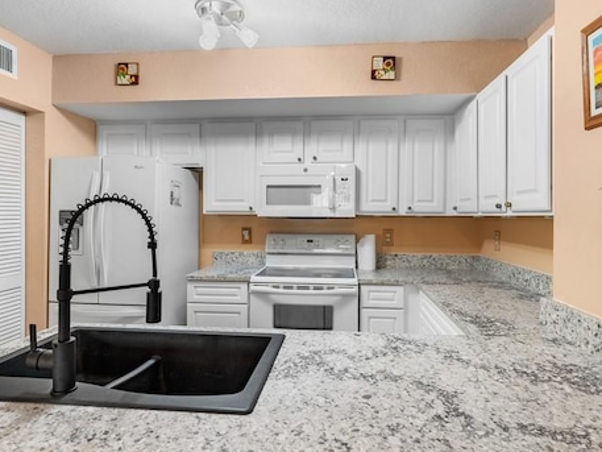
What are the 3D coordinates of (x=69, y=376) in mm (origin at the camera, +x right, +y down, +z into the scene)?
(-512, 330, 803)

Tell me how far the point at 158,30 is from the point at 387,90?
155cm

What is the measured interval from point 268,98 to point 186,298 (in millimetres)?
1695

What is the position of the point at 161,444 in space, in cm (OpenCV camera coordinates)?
(-25, 38, 64)

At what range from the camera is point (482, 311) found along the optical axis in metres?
1.71

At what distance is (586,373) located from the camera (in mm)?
942

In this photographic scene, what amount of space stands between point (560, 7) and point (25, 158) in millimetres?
3195

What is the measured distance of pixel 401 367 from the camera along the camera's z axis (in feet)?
3.19

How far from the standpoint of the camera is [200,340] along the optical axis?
1229mm

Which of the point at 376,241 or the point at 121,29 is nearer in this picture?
the point at 121,29

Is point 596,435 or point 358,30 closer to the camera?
point 596,435

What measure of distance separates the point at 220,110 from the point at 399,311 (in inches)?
79.2

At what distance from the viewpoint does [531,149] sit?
1.56m

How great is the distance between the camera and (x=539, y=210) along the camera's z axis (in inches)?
59.5

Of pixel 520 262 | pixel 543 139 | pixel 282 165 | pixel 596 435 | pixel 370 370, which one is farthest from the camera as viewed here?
pixel 282 165

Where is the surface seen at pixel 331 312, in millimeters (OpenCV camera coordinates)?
(217, 619, 2590)

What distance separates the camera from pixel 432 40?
2.36 meters

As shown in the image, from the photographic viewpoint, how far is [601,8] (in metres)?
1.01

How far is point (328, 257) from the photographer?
3.13m

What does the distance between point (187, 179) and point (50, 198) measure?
3.19 ft

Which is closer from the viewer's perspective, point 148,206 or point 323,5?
point 323,5

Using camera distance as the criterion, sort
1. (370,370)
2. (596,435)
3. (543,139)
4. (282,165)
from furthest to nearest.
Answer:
(282,165), (543,139), (370,370), (596,435)

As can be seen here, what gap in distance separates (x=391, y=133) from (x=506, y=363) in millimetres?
2156
